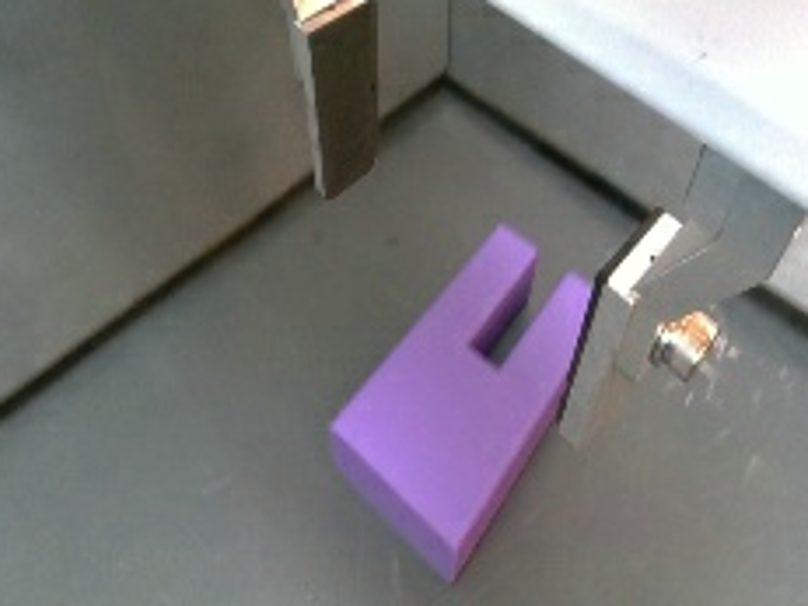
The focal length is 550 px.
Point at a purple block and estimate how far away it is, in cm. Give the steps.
Position in the image: (438, 439)
Edges: (399, 348), (533, 442)
Apparent size = sqrt((533 - 399)^2 + (442 - 348)^2) = 164 px
True size: about 5.2 cm
Distance = focal length * true size / apparent size = 550 * 5.2 / 164 = 17.4 cm
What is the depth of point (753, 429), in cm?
20.7
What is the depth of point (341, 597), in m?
0.17
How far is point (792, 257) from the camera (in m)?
0.23
